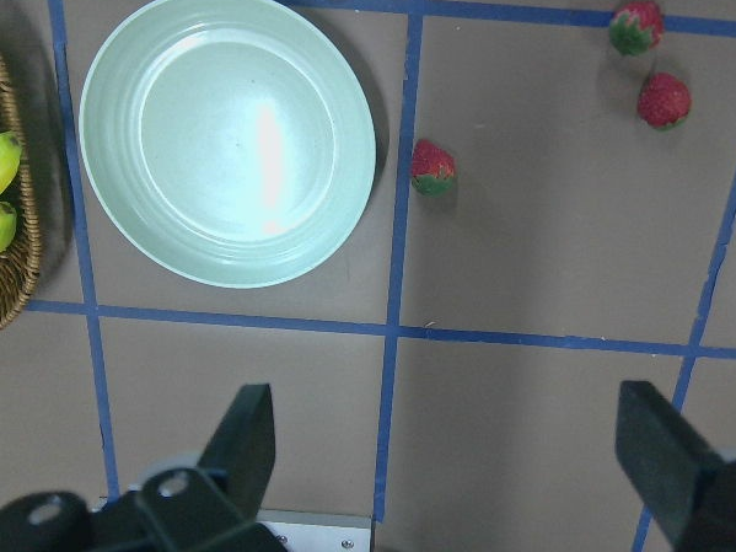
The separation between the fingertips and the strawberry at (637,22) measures 29 centimeters.
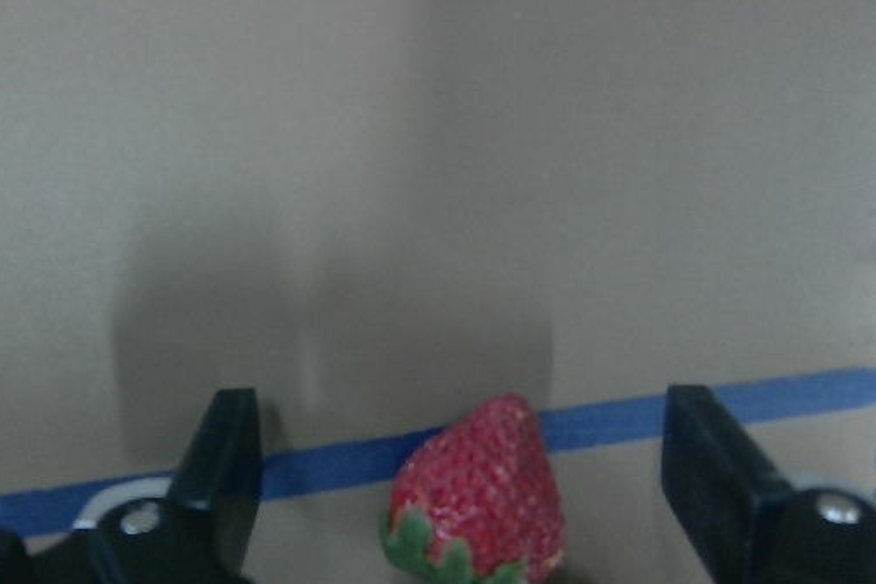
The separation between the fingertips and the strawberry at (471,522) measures 3 centimeters.
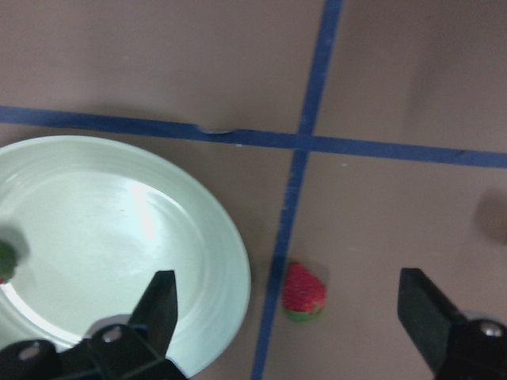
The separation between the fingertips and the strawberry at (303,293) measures 9 centimeters.
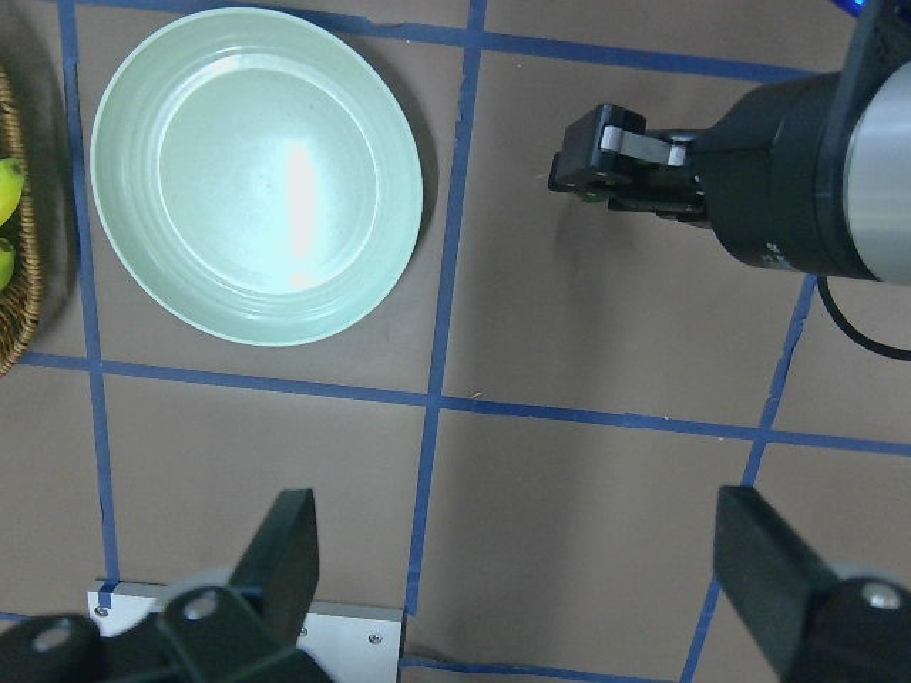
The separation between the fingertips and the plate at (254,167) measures 32 centimeters.
